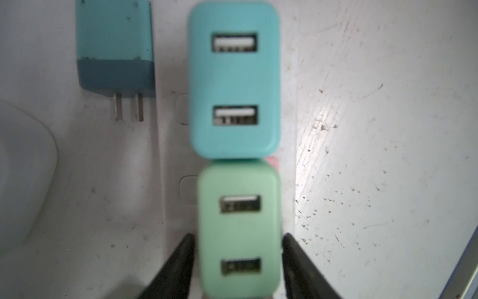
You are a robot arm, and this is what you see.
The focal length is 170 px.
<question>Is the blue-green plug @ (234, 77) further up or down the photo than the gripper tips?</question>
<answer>up</answer>
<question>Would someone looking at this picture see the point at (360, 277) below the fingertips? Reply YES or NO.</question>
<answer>YES</answer>
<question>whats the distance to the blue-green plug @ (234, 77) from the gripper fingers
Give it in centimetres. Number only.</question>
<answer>8.4</answer>
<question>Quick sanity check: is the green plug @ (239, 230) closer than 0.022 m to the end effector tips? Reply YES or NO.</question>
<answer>NO</answer>
